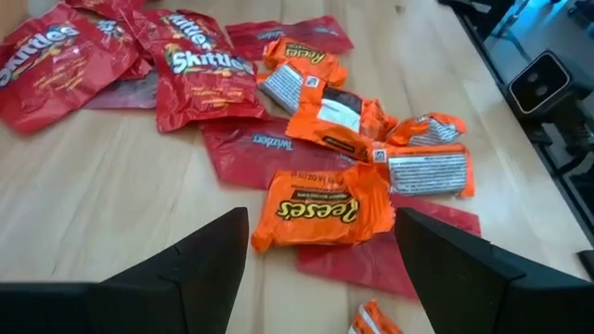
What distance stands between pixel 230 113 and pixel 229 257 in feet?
0.414

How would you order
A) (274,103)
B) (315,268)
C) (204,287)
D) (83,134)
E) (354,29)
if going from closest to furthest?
(204,287) → (315,268) → (83,134) → (274,103) → (354,29)

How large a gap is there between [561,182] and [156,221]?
301 mm

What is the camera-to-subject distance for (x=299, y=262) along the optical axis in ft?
0.514

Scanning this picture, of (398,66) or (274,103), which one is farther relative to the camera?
(398,66)

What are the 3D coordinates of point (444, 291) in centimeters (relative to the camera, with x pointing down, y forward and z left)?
(3.2, 7.8, -3.8)

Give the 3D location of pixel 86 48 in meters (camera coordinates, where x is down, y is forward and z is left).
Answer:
(-0.078, 0.192, 0.138)

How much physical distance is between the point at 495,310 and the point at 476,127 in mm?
239

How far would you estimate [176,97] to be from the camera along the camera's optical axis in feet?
0.627

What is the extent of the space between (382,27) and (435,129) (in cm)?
17.9

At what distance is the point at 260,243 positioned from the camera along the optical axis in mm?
149

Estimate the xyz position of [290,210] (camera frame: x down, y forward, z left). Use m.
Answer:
(0.021, 0.158, 0.005)

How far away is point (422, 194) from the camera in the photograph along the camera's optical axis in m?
0.197

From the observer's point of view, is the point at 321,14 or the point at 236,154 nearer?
the point at 236,154

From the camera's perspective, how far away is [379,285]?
157 millimetres

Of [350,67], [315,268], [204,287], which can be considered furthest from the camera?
[350,67]

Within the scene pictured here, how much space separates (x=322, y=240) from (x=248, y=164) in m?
0.066

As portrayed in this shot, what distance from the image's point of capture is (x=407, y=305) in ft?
0.511

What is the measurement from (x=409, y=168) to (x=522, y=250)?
0.092m

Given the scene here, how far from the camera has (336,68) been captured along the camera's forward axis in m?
0.245

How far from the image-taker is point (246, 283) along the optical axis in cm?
14.7

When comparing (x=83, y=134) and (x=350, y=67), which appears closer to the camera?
(x=83, y=134)

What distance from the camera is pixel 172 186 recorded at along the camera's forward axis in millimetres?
169
